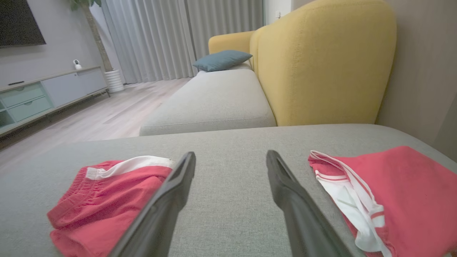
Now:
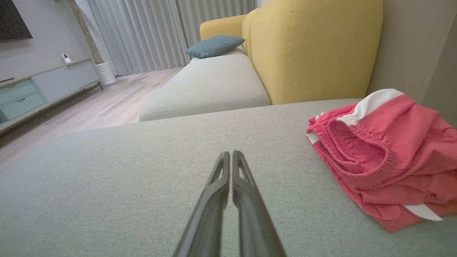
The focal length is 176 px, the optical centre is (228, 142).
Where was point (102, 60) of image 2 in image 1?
[112, 68]
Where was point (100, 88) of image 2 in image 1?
[108, 95]
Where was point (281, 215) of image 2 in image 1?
out of view
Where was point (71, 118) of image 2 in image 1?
[76, 123]
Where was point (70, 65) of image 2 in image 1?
[80, 72]
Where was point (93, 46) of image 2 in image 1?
[104, 55]
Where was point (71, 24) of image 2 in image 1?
[85, 33]
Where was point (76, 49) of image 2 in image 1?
[88, 56]
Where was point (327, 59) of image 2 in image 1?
[337, 82]
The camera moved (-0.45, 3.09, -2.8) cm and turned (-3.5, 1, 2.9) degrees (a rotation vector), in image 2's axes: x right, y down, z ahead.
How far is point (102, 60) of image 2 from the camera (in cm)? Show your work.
Match in image 1: (112, 68)
Lens distortion: small
Corrected for the turn = (112, 68) rotated by (3.5, -1, -2.9) degrees = (100, 60)
Disparity in x = 100 - 102 = -2 px, too small to triangulate
Depth by eye ≈ 305.0 cm
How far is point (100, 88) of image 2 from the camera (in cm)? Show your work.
Match in image 1: (108, 95)
Lens distortion: small
Corrected for the turn = (108, 95) rotated by (3.5, -1, -2.9) degrees = (99, 89)
Disparity in x = 99 - 100 = -1 px, too small to triangulate
Depth by eye ≈ 295.4 cm
